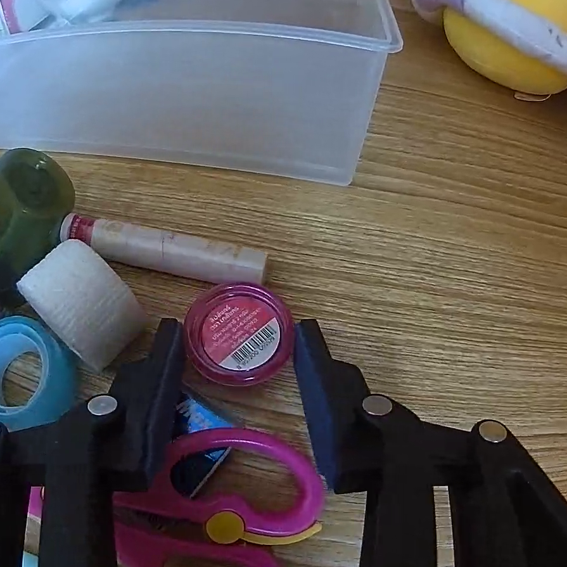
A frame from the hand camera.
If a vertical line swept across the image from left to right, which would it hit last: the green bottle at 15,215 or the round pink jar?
The round pink jar.
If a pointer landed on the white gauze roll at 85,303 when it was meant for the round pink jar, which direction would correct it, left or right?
Right.
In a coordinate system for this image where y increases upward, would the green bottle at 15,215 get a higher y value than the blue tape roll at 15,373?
Yes.
